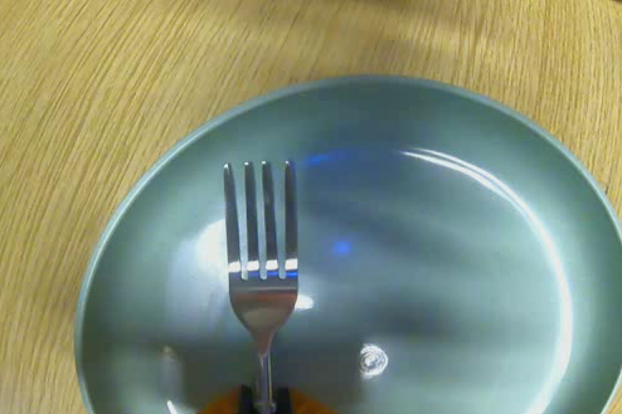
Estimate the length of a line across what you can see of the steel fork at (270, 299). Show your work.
Physical span ≈ 2.3 cm
Edge pixels: (231, 301), (296, 298)
Span in pixels = √((296 - 231)² + (301 - 298)²) = 65 px
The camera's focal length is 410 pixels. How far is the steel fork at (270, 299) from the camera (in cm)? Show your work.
Distance from the camera = focal length × physical span / span in pixels = 410 × 2.3 / 65 = 14.5 cm
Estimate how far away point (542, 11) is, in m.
0.152
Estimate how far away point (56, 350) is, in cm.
16.5
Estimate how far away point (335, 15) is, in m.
0.164
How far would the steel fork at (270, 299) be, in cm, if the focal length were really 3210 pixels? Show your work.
Distance from the camera = focal length × physical span / span in pixels = 3210 × 2.3 / 65 = 113.6 cm
